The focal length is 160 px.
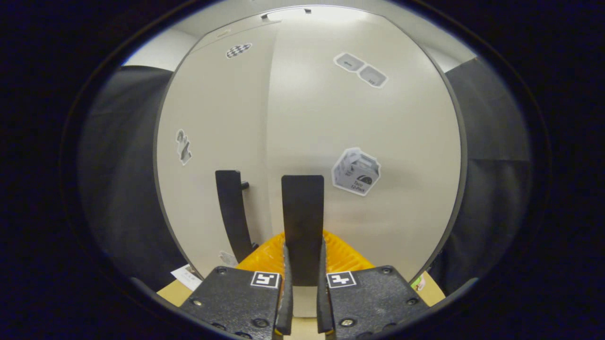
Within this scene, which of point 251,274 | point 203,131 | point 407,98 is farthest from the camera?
point 203,131

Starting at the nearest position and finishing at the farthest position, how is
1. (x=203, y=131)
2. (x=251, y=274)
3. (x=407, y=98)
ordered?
(x=251, y=274)
(x=407, y=98)
(x=203, y=131)

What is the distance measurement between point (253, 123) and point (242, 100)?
0.042 meters

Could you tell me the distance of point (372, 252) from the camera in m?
0.164

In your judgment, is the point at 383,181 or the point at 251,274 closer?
the point at 251,274

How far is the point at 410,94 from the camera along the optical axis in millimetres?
131

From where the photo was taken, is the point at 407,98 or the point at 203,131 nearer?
the point at 407,98

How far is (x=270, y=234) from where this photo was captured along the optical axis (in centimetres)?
17.7

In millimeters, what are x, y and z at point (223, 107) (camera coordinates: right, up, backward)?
(-104, 98, -162)

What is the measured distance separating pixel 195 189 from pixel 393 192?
26.4cm

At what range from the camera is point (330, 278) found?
2.39 inches

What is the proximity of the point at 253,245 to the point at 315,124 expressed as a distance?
18.9 centimetres

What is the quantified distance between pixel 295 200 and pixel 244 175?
3.39 inches

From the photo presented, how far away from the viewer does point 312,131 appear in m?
0.151

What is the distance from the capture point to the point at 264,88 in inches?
6.04

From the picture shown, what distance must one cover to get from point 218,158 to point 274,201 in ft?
0.312

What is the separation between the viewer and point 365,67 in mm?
133

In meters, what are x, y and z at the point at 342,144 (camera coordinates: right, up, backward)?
(0.040, 0.034, -0.150)

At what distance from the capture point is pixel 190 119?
16.8 centimetres

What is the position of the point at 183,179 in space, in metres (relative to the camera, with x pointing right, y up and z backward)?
(-0.186, -0.011, -0.181)

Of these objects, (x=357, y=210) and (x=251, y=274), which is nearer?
(x=251, y=274)

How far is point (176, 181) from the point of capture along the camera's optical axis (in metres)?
0.183

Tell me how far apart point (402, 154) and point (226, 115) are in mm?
220
